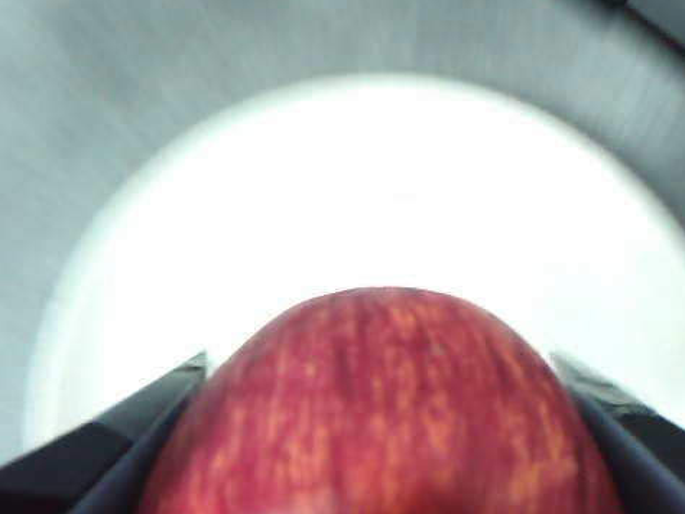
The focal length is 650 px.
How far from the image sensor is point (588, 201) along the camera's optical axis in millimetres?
193

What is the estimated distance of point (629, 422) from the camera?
97 millimetres

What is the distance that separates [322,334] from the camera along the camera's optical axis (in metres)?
0.09

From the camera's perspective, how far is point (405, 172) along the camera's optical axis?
0.702 ft

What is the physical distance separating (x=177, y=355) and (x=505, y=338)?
14.6 cm

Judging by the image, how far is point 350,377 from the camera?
0.09 metres

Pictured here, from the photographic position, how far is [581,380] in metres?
0.11

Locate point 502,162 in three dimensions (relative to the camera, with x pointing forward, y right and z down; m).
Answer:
(0.201, 0.050, -0.030)

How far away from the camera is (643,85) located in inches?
8.30

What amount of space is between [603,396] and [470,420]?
3.8 cm

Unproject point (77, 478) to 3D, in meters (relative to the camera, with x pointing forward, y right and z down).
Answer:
(0.084, -0.032, 0.027)

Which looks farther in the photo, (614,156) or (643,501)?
(614,156)

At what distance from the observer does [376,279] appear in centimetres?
21.3

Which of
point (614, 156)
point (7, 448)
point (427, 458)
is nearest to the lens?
point (427, 458)

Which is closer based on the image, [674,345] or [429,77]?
[674,345]

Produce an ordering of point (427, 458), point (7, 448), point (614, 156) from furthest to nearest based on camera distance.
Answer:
point (7, 448) > point (614, 156) > point (427, 458)

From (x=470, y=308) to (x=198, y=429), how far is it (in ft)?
0.15

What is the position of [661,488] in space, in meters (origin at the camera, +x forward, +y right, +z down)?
(0.085, 0.042, 0.031)

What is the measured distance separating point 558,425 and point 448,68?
0.534ft

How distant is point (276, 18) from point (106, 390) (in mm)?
141

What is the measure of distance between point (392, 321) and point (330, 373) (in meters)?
0.01

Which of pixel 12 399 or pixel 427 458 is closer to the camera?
pixel 427 458

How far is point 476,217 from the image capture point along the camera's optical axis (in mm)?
209
